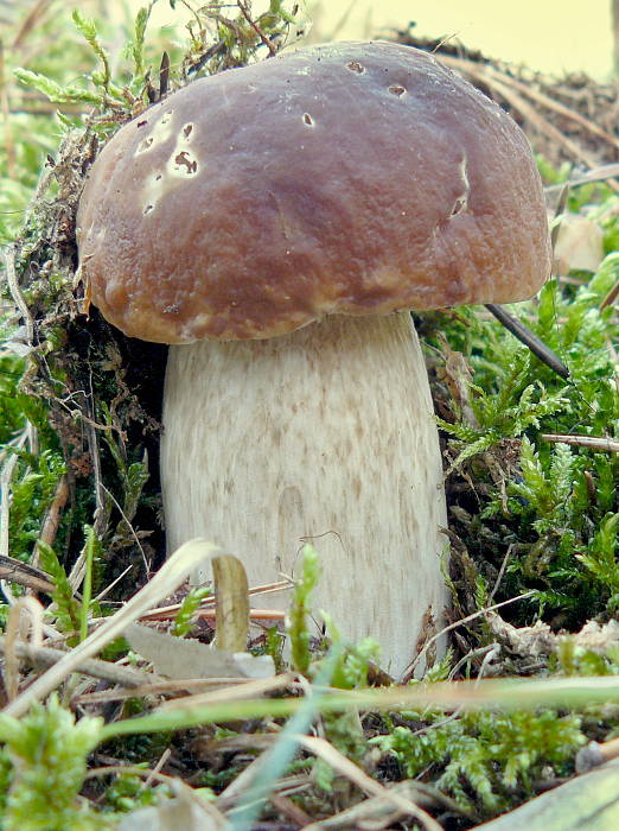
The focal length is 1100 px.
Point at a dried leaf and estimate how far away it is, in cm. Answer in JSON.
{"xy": [195, 657], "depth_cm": 18.4}
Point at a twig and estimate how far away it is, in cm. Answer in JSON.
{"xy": [459, 623], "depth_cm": 22.0}
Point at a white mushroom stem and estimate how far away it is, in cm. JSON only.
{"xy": [314, 470], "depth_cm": 22.4}
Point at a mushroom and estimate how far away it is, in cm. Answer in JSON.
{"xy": [314, 308], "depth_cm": 20.1}
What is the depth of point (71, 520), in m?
0.256
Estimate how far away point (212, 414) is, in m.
0.230
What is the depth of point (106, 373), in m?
0.252
